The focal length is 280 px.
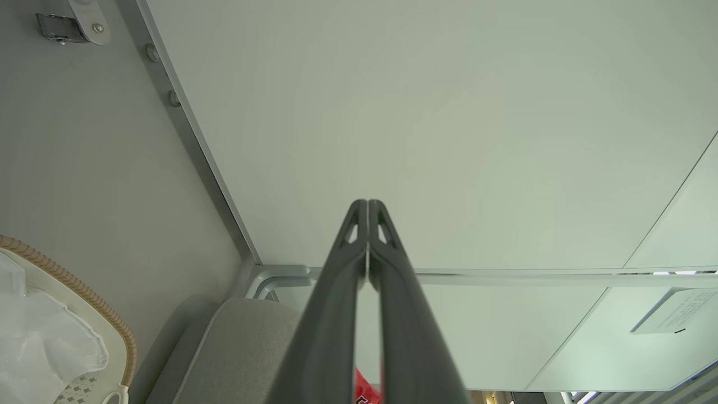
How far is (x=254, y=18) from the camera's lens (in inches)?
18.89

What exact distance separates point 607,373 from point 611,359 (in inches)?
5.28

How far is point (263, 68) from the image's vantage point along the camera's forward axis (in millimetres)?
531

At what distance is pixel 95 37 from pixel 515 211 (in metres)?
0.890

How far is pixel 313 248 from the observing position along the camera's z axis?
0.833m

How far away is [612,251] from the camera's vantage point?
71.7 cm

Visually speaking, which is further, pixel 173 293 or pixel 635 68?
pixel 173 293

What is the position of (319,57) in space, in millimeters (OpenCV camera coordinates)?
(-75, -256, 511)

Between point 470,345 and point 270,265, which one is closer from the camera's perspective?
point 270,265

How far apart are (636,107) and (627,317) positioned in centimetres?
77.2

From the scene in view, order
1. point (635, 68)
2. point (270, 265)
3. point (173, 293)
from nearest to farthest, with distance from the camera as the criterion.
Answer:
point (635, 68)
point (173, 293)
point (270, 265)

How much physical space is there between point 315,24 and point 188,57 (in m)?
0.270

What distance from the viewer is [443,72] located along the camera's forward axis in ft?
1.650

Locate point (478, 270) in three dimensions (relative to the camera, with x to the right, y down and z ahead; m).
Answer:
(0.361, 0.236, 0.817)

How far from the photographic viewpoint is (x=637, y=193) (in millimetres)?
596

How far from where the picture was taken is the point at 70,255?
1.348ft

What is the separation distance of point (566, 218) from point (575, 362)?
0.827 meters

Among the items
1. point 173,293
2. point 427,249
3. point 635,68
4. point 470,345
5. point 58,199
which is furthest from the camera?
point 470,345

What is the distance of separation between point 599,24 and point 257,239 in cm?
91.7

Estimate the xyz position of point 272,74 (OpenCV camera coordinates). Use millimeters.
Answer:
(-171, -235, 536)

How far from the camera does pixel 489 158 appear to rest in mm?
595

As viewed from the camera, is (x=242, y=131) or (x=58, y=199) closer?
(x=58, y=199)

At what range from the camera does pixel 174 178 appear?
638 mm
